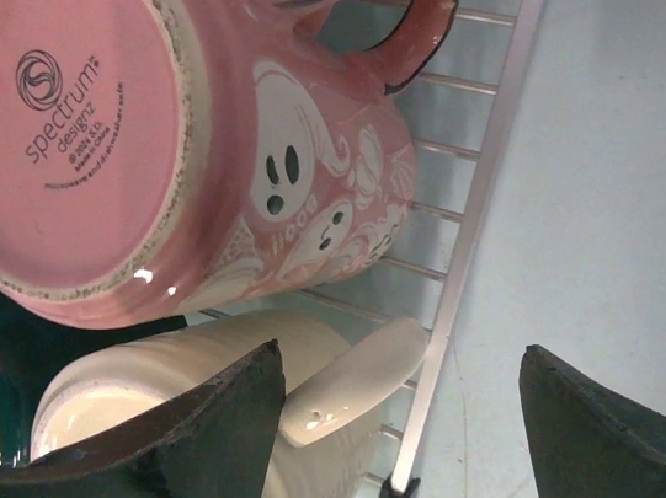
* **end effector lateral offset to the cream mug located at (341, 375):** Left: 16mm
